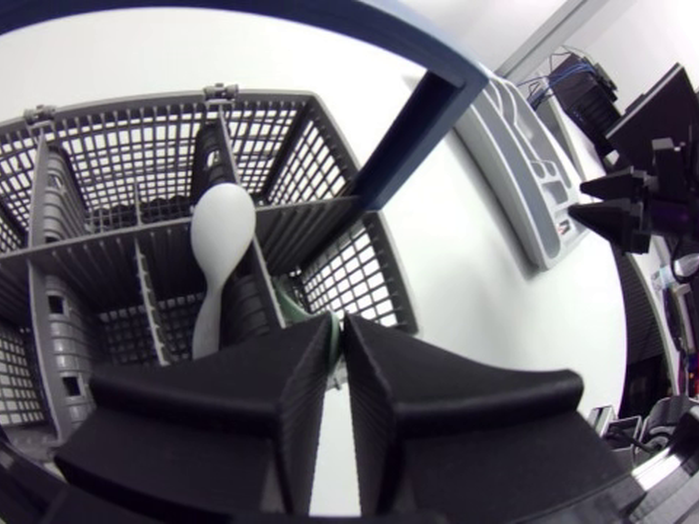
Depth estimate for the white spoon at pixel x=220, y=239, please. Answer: ~12.2 centimetres
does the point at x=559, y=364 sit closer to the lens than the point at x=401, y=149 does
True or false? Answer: false
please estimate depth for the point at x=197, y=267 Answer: ~15.6 centimetres
